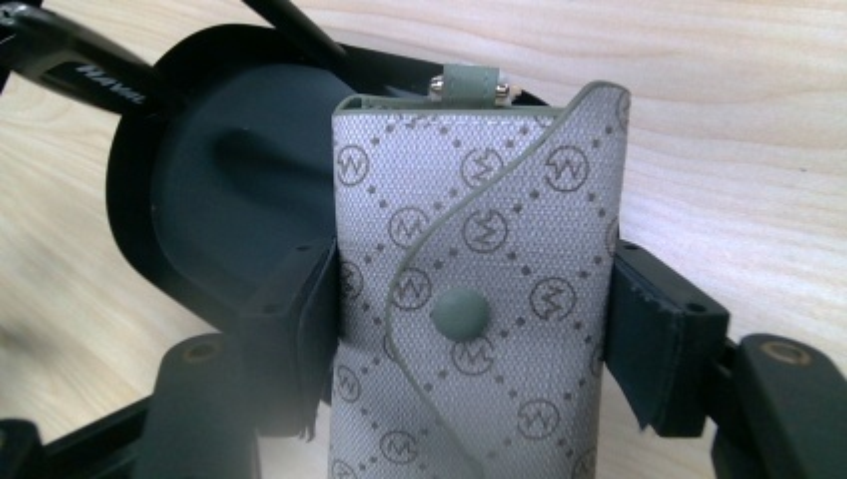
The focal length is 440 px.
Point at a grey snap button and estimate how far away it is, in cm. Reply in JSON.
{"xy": [460, 312], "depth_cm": 7.8}
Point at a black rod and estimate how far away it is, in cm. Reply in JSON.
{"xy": [80, 66], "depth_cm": 20.3}
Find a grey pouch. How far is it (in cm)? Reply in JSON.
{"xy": [476, 290], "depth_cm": 7.8}
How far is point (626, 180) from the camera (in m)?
0.179
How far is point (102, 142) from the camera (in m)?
0.319
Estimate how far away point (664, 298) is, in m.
0.072
